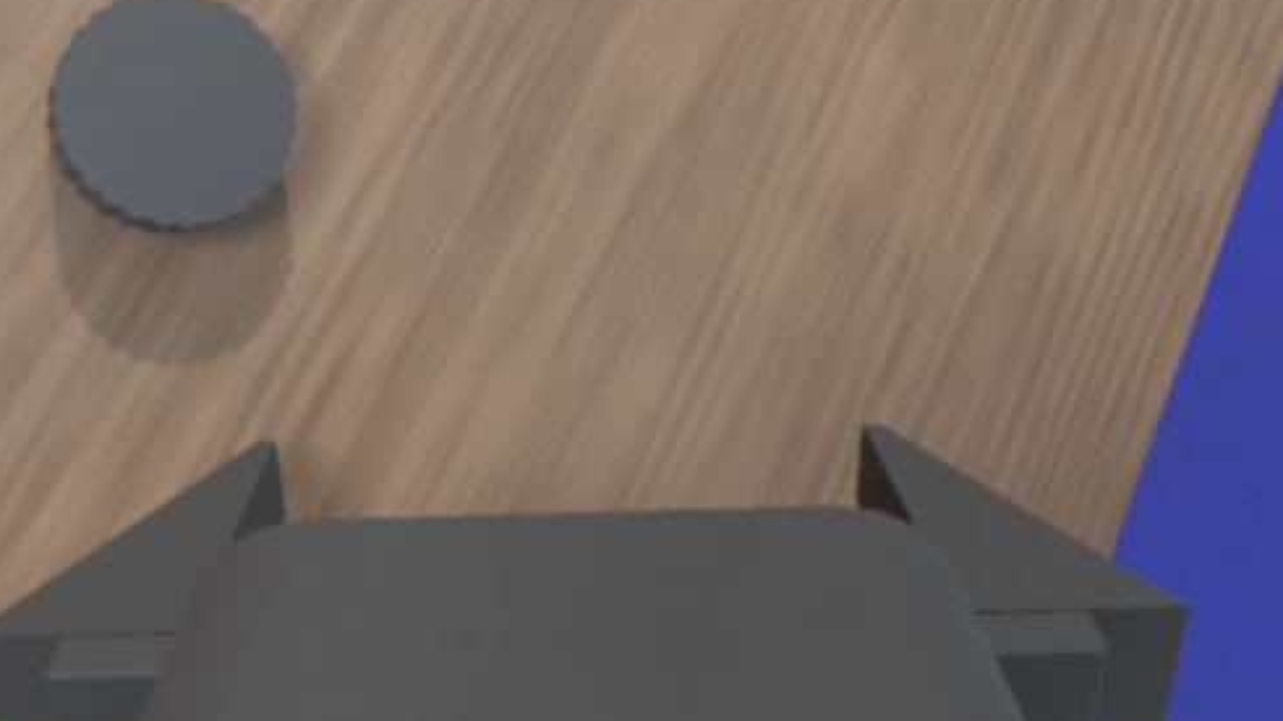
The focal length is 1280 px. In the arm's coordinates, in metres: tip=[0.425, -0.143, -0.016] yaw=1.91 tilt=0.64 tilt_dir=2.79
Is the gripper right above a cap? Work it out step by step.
Cap: at (171, 113)
Going straight down, the gripper lands at: (487, 455)
Offset right in the picture ≈ -0.049 m
Offset up in the picture ≈ 0.048 m
Picture right, in the arm's axes = (cos(yaw), sin(yaw)) = (cos(1.91), sin(1.91)) = (-0.333, 0.943)
Picture up, in the arm's axes = (-sin(yaw), cos(yaw)) = (-0.943, -0.333)
Move = offset right × picture right + offset up × picture up = -0.049 × (-0.333, 0.943) + 0.048 × (-0.943, -0.333) = (-0.029, -0.062) m
Target = tip + move = (0.425, -0.143) + (-0.029, -0.062) = (0.396, -0.205) m
Distance to move = √((-0.029)² + (-0.062)²) = 0.068 m
Lined up (within 0.02 m)? 0.068 ≥ 0.02, so no
